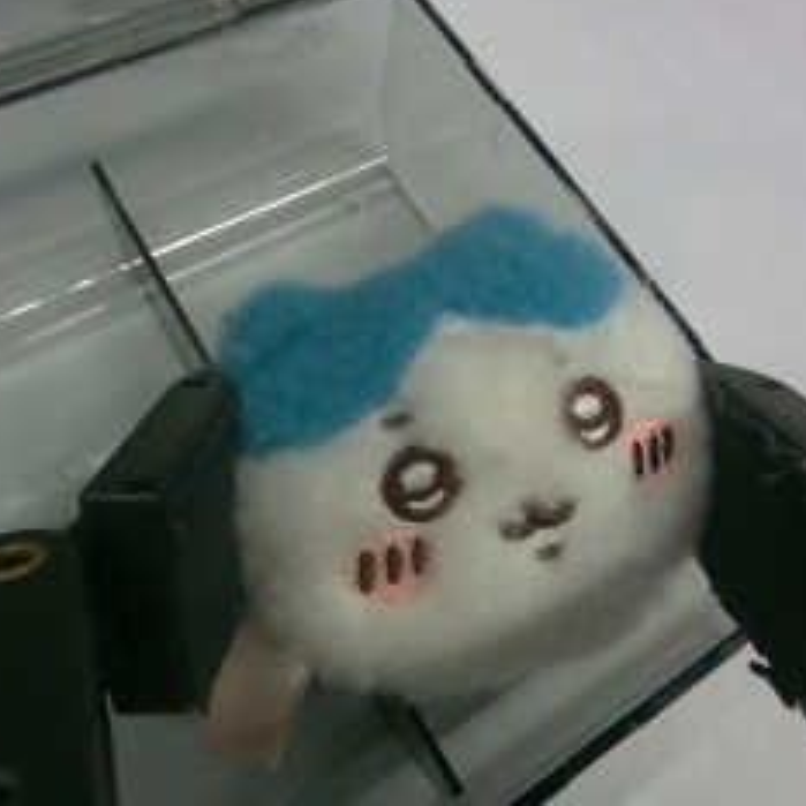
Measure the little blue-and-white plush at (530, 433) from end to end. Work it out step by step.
Real size ≈ 5.2 cm
Opposite edges: (241, 535), (698, 375)
Size in the image = √((698 - 241)² + (535 - 375)²) = 484 px
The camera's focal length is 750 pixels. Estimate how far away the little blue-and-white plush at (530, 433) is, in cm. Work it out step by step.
Distance = focal length × real size / size in the image = 750 × 5.2 / 484 = 8.1 cm
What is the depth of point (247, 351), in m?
0.079
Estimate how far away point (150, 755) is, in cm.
11.9
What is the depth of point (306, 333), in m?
0.078
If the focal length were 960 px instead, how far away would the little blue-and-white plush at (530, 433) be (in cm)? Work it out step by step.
Distance = focal length × real size / size in the image = 960 × 5.2 / 484 = 10.3 cm
